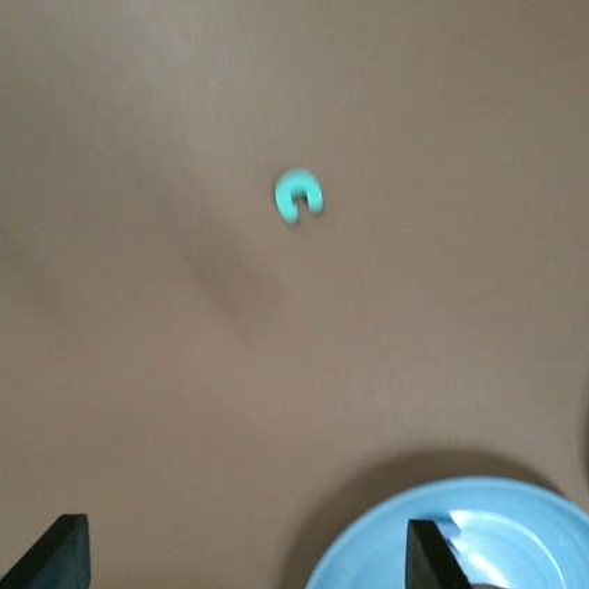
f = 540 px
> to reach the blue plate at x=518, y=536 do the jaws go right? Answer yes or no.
Yes.
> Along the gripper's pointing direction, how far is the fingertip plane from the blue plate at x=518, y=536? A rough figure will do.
Around 14 centimeters.
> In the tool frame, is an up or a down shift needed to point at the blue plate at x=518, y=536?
Down.
